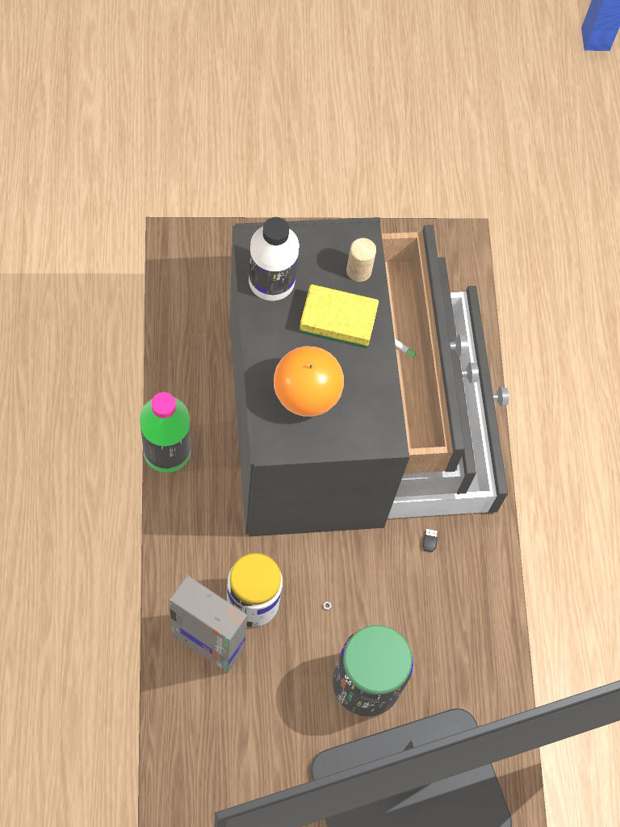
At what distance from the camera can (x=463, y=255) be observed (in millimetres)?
2041

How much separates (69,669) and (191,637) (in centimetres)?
77.2

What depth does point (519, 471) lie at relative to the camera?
2.637 metres

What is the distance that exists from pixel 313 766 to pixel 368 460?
401 millimetres

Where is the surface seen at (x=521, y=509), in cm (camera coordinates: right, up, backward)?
(39.4, -17.9, -260.8)

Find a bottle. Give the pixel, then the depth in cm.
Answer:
(273,260), 161.3 cm

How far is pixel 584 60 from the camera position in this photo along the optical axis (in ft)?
9.913

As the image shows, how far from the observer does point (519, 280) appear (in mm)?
2798

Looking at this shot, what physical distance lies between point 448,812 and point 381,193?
58.09 inches

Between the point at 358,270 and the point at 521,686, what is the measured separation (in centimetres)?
57.7

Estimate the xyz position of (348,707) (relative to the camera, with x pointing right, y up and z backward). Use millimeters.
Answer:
(48, -369, -1754)

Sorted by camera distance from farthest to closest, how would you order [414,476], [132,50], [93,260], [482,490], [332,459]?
[132,50] → [93,260] → [482,490] → [414,476] → [332,459]

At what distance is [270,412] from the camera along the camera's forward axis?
1639mm

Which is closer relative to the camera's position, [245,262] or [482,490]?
[245,262]

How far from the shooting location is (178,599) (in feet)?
5.366

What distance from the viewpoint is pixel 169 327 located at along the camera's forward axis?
1.964 metres

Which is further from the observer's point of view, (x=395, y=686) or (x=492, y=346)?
(x=492, y=346)

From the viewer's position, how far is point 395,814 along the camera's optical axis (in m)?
1.715

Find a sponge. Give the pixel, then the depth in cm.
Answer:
[338,316], 166.5 cm
